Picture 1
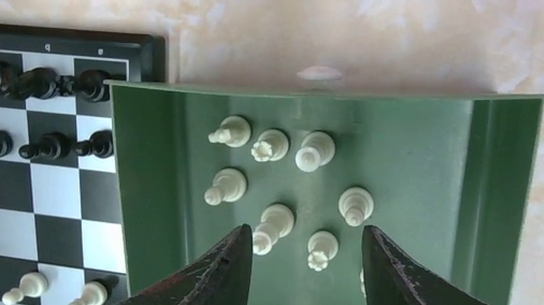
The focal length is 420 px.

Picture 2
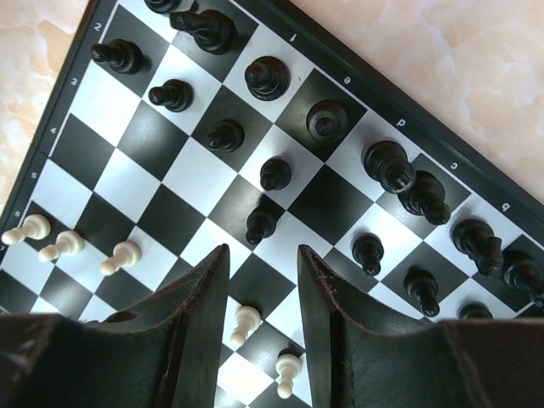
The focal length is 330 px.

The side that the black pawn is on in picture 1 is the left.
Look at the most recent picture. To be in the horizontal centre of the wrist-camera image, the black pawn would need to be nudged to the right.
